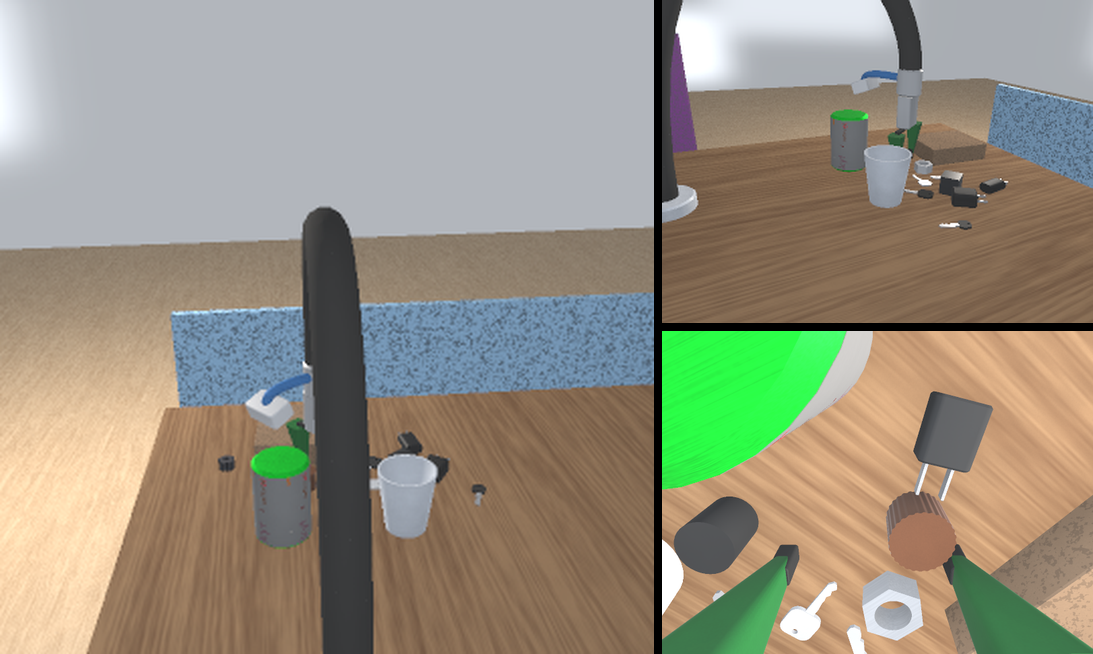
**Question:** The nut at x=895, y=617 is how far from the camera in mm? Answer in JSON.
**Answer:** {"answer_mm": 180}

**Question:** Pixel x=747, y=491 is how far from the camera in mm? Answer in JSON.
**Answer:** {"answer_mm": 158}

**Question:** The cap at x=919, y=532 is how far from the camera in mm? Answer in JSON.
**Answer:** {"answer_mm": 137}

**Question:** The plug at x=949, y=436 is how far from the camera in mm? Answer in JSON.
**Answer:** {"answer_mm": 128}

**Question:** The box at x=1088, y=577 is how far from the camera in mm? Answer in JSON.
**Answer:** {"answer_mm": 136}

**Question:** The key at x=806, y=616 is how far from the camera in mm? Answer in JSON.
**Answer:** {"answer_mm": 185}

